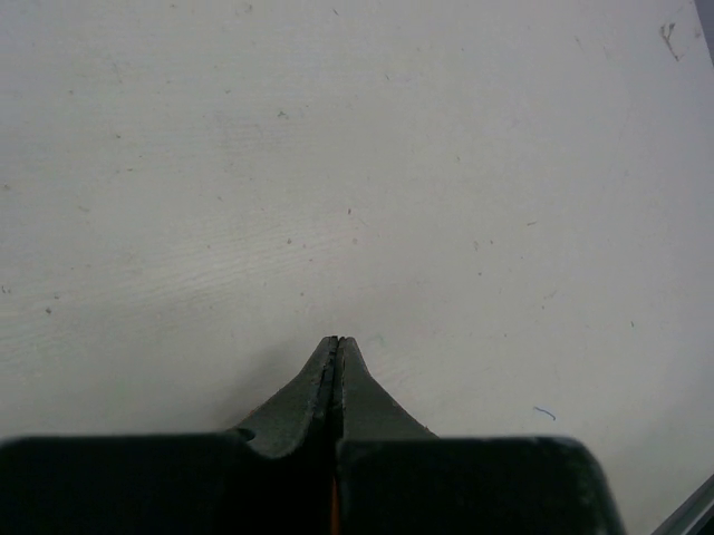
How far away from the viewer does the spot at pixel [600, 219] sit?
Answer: It's 38.5 cm away.
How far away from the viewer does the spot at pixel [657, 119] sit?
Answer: It's 45.6 cm away.
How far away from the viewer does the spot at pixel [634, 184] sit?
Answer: It's 41.8 cm away.
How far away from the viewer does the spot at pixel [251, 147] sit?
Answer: It's 24.7 cm away.
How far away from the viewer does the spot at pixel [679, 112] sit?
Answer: It's 48.1 cm away.
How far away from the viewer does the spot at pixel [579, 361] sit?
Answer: It's 34.5 cm away.
